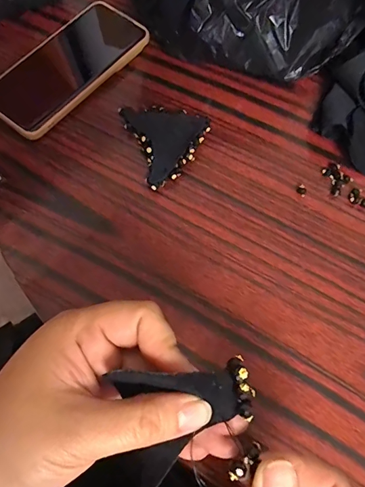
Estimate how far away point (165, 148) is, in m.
0.348
